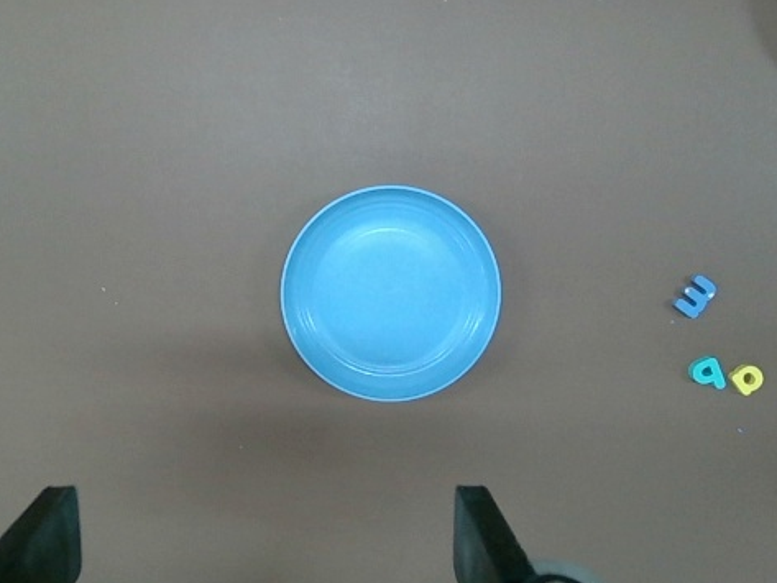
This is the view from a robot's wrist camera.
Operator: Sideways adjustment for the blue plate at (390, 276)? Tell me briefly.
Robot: Maybe 8.5 centimeters to the right.
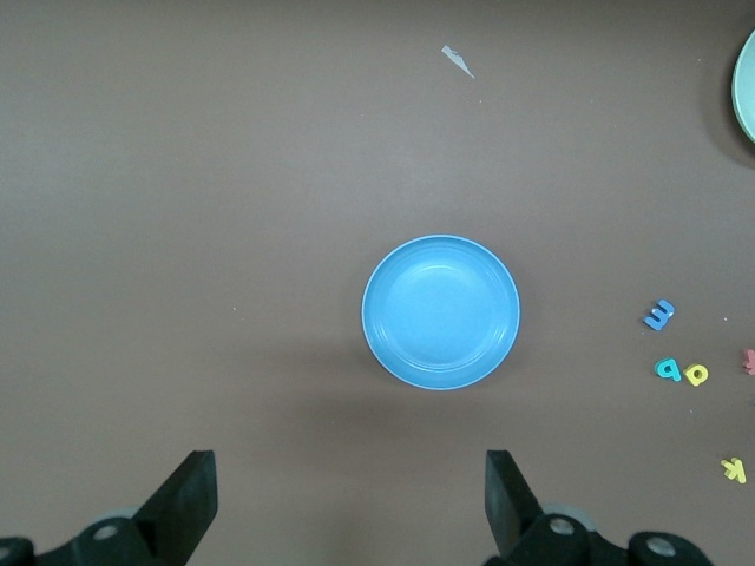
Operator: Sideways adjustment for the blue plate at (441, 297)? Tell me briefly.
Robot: Maybe 8.8 centimeters to the right.
